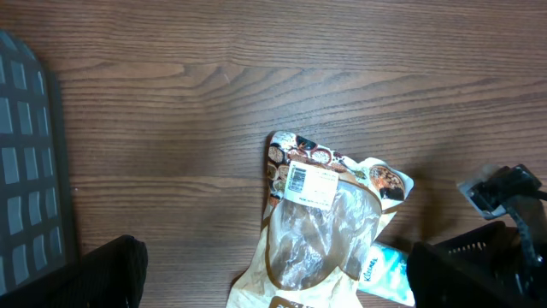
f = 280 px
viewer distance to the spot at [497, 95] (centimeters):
34
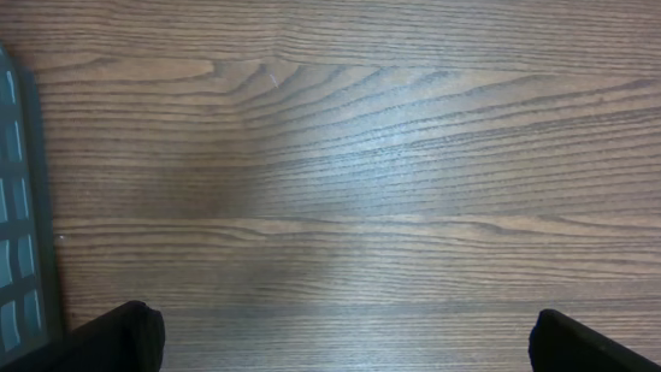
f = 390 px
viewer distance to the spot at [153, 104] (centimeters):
30
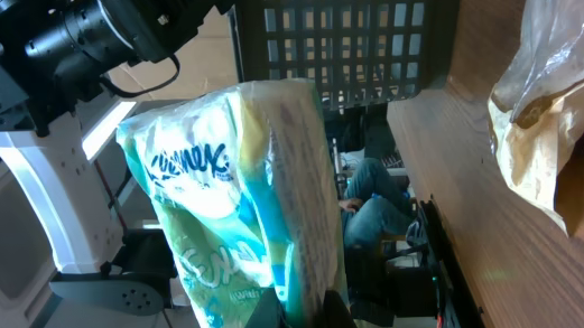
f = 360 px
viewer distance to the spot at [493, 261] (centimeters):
36
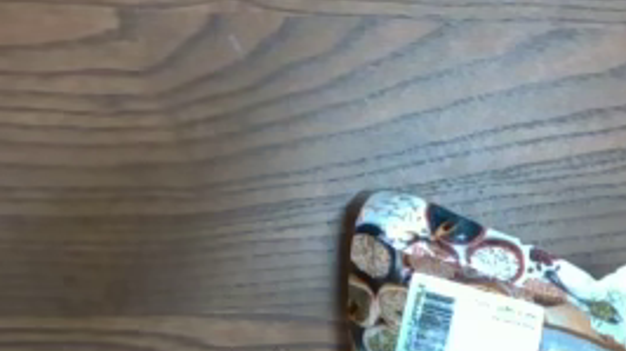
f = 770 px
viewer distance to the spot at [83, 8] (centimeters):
31
